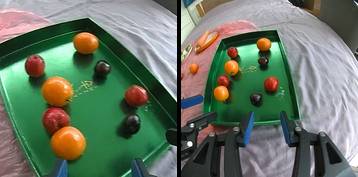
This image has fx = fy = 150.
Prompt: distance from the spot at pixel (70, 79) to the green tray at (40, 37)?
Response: About 0.126 m apart.

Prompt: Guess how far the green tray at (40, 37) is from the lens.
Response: About 0.297 m.

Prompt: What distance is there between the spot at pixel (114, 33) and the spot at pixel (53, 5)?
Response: It comes to 0.234 m.

